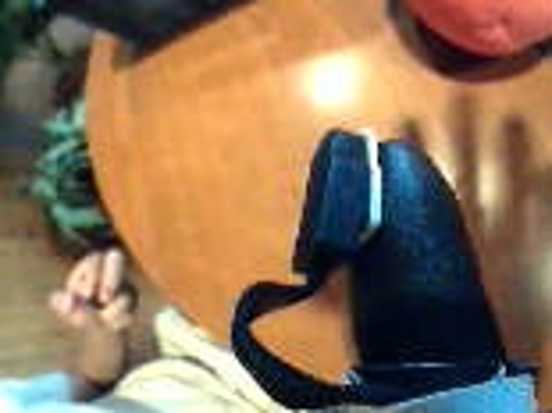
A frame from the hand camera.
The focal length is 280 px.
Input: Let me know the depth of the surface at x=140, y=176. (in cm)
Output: approx. 26.2 cm
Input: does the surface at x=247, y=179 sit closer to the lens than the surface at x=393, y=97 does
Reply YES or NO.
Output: NO
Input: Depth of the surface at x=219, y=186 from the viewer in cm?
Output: approx. 22.0 cm
